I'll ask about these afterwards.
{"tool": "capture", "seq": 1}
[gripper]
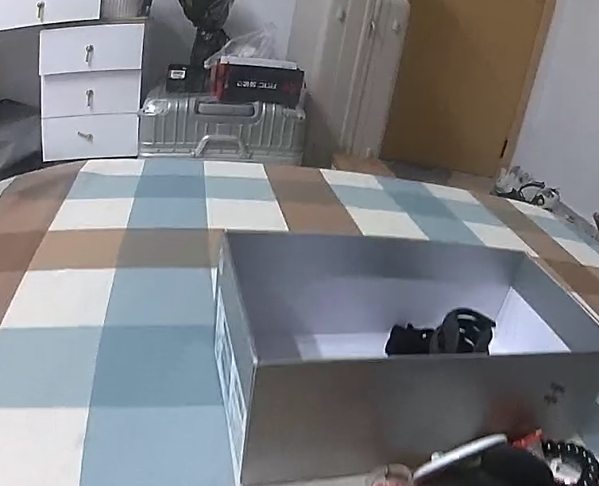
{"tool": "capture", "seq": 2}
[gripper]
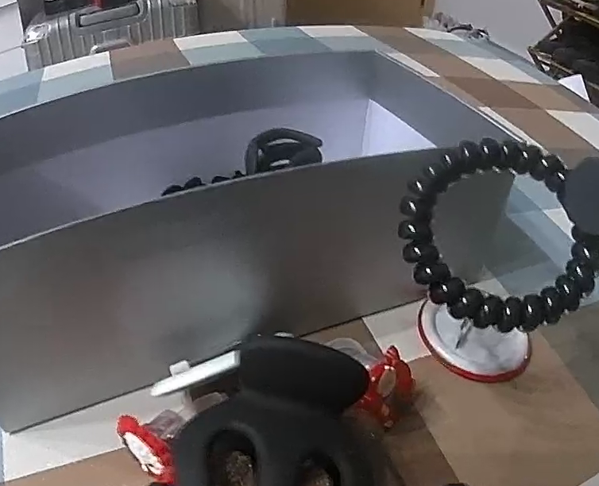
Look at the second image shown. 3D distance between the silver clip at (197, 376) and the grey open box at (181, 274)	0.03 metres
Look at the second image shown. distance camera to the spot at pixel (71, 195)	0.19 metres
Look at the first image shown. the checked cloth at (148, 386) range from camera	0.21 metres
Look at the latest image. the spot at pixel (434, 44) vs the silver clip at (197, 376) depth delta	0.35 metres
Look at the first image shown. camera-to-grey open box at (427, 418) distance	0.17 metres
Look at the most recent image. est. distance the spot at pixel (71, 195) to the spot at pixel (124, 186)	0.02 metres
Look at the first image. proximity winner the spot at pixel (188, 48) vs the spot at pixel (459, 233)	the spot at pixel (459, 233)
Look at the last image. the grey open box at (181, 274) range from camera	0.12 metres
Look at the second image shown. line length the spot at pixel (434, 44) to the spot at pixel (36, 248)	0.47 metres
